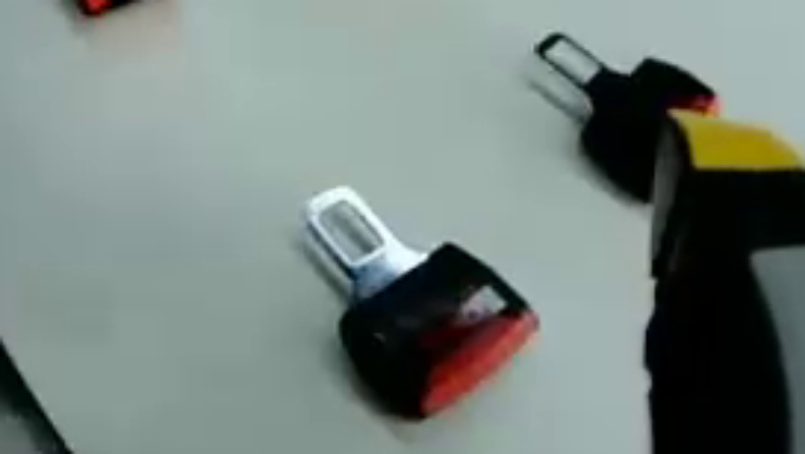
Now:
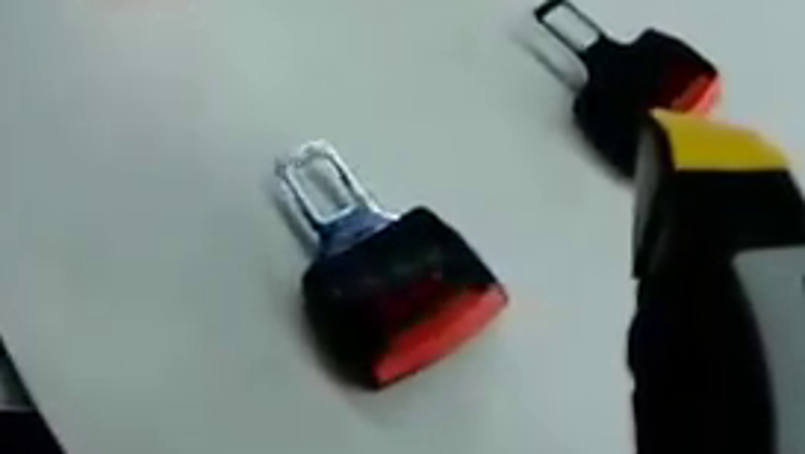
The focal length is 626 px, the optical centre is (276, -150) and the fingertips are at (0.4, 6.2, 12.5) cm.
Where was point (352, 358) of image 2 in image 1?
[396, 393]
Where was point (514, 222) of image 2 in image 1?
[534, 250]
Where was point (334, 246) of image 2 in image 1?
[367, 288]
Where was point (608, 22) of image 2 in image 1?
[607, 54]
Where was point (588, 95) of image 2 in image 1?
[594, 126]
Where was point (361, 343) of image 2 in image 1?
[406, 380]
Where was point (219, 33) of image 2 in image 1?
[227, 85]
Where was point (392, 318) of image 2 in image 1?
[433, 354]
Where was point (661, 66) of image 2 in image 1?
[663, 92]
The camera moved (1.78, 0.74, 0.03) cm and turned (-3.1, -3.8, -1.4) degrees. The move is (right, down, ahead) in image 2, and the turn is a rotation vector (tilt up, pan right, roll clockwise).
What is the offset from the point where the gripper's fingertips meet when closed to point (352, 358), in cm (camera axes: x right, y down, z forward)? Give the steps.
Match in image 1: (396, 393)
Lens distortion: too large to triangulate
Depth by eye ~ 14.4 cm
Right of the camera ~ 2.3 cm
Down from the camera ~ 15.6 cm
From the fingertips = (right, down, depth) - fingertips = (2.3, 15.6, 14.4) - (0.4, 6.2, 12.5) = (1.9, 9.4, 1.9) cm
Is that point where the fingertips would close? no
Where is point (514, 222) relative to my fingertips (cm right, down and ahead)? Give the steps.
Match in image 1: (534, 250)
Lens distortion: too large to triangulate
Depth by eye ~ 17.8 cm
Right of the camera ~ 8.3 cm
Down from the camera ~ 12.9 cm
From the fingertips = (right, down, depth) - fingertips = (8.3, 12.9, 17.8) - (0.4, 6.2, 12.5) = (7.9, 6.7, 5.3) cm
Is that point where the fingertips would close? no
